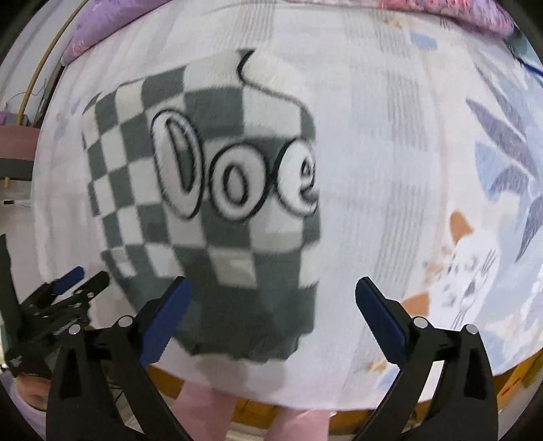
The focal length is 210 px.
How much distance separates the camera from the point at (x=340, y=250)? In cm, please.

Looks like 23.7 cm.

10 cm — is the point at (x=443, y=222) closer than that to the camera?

No.

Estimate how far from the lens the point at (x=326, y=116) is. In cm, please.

Looks like 23.7 cm.

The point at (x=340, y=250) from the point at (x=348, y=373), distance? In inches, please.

Around 8.2 in, point to point.

